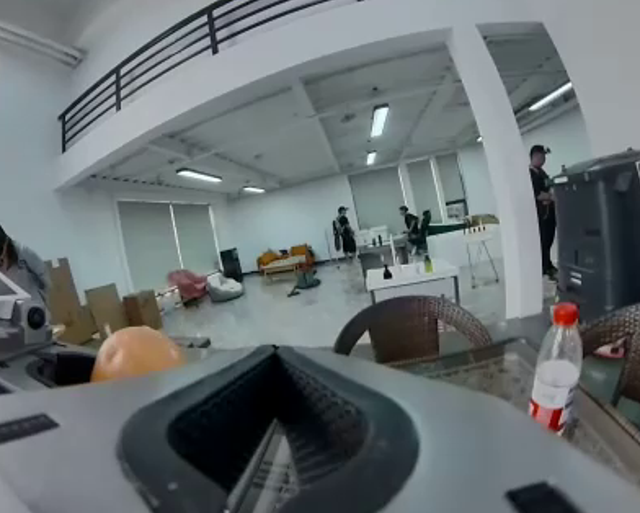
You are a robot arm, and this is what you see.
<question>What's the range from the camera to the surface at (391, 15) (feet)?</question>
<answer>4.6 ft</answer>
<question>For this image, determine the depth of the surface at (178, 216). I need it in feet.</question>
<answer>16.4 ft</answer>
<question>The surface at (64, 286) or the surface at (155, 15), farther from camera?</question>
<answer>the surface at (64, 286)</answer>
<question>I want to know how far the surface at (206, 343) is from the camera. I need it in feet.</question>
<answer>9.3 ft</answer>
